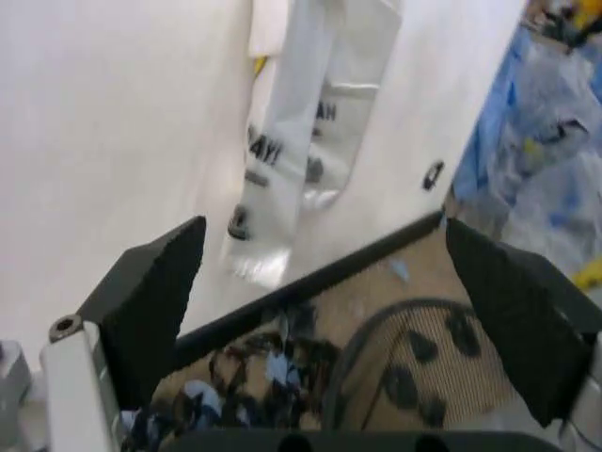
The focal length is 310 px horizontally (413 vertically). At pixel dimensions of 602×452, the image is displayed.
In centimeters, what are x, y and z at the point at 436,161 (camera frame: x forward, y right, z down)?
(65.7, 29.7, -10.9)

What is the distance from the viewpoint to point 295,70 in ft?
0.956

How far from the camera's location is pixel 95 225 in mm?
297

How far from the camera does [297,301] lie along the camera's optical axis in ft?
1.872

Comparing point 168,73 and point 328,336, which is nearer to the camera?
point 168,73

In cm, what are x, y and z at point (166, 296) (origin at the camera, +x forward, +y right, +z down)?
(9.5, -4.2, 1.6)

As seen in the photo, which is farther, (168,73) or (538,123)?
(538,123)

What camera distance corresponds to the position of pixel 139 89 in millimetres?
265

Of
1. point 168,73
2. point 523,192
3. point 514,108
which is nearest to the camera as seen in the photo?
point 168,73

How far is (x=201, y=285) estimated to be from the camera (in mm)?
421

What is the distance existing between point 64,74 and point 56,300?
0.586 ft

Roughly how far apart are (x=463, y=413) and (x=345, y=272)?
0.274m

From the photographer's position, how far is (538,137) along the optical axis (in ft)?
2.652

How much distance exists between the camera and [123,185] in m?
0.295

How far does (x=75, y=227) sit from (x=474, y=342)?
66.9 centimetres

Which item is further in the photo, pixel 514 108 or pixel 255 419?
pixel 514 108

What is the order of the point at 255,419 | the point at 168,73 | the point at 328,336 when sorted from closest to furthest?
the point at 168,73, the point at 255,419, the point at 328,336

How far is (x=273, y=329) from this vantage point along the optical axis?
534 mm

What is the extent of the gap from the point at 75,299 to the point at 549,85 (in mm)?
1129

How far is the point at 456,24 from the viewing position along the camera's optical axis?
477 mm

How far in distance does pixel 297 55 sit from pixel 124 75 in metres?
0.151

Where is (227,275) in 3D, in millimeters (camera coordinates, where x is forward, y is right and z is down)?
(445, -106, 51)

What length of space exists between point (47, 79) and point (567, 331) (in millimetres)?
314
